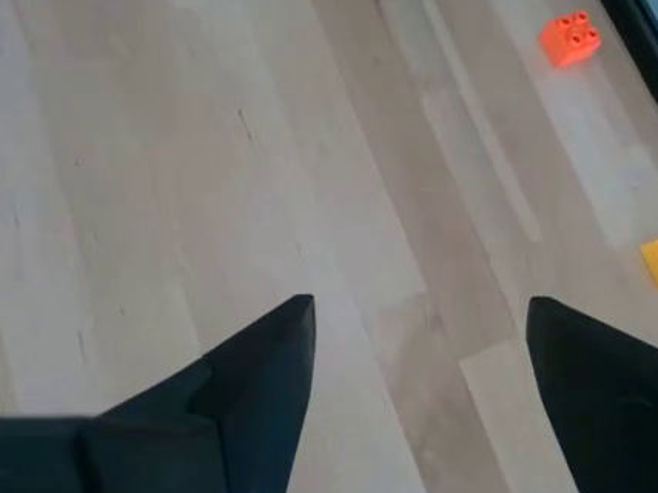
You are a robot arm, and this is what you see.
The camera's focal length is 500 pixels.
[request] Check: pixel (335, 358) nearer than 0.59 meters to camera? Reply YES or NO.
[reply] YES
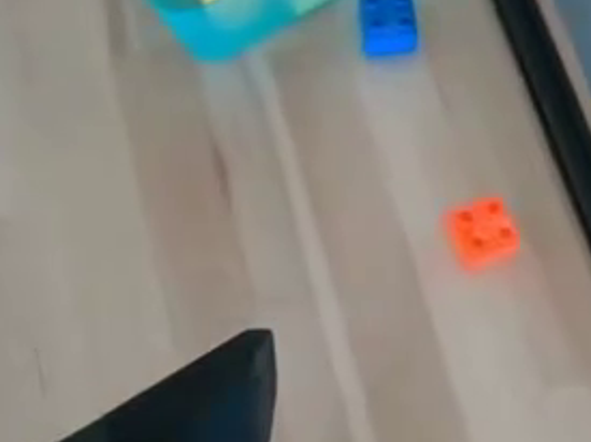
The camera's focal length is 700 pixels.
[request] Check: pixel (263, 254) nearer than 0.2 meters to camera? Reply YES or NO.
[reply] NO
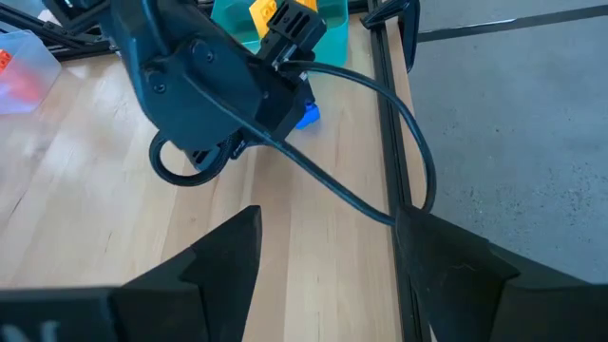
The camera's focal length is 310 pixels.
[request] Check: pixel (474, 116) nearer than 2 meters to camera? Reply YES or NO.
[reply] YES
